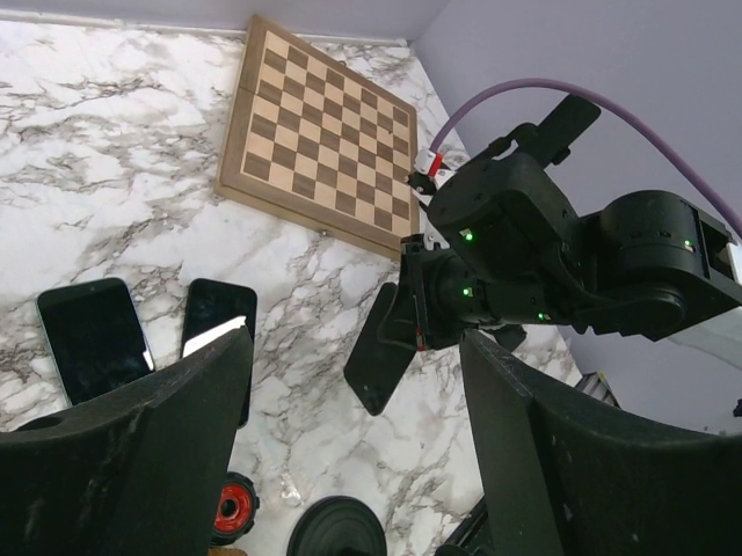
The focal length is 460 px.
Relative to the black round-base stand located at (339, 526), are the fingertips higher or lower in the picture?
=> higher
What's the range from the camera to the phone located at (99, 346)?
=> roughly 38.7 cm
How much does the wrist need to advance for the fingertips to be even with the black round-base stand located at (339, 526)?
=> roughly 2.2 cm
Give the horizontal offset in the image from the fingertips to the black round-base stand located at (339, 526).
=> 2.9 cm left
